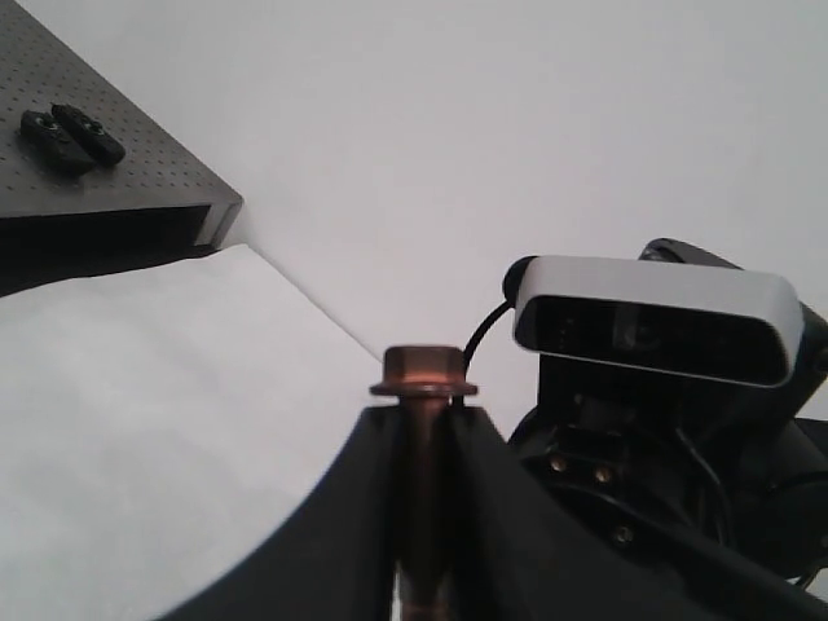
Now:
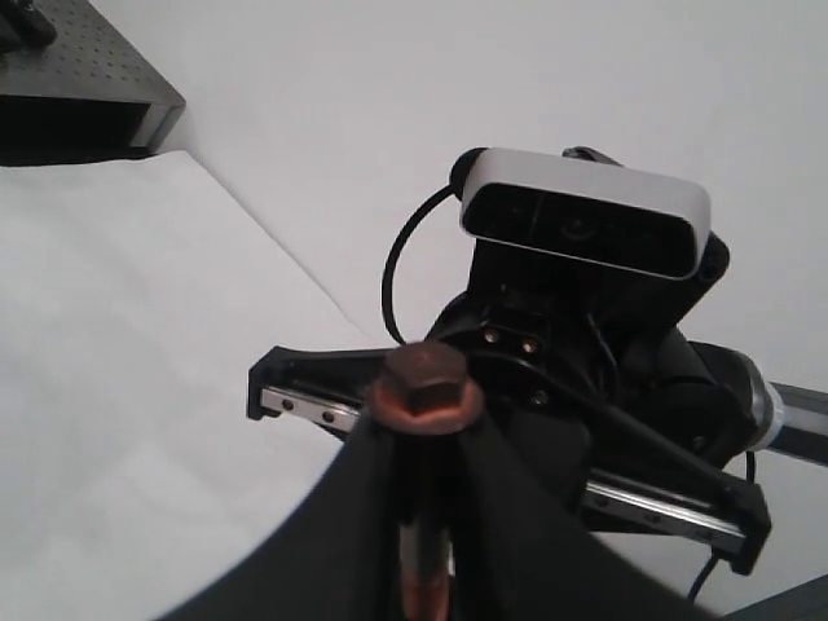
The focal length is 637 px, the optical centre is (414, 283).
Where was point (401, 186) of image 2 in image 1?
[450, 257]
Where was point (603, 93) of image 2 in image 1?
[641, 149]
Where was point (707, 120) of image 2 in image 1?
[750, 164]
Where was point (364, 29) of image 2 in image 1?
[402, 115]
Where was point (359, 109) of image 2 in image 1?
[403, 188]
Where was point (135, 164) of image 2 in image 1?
[199, 262]
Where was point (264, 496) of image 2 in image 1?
hidden
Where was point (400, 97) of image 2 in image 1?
[442, 173]
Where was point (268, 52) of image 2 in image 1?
[315, 146]
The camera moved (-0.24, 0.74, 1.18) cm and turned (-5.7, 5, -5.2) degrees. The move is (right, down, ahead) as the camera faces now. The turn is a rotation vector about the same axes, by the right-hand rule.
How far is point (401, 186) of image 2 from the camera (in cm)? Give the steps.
In image 1: (450, 257)
Lens distortion: small
Without the rotation = (450, 257) rotated by (5.7, -5, 5.2) degrees = (400, 194)
Disparity in y = 194 − 186 = 8 px, too small to triangulate
Depth ≈ 76.8 cm
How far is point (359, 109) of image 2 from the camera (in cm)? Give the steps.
In image 1: (403, 188)
Lens distortion: small
Without the rotation = (403, 188) rotated by (5.7, -5, 5.2) degrees = (358, 118)
Disparity in y = 118 − 109 = 9 px, too small to triangulate
Depth ≈ 76.1 cm
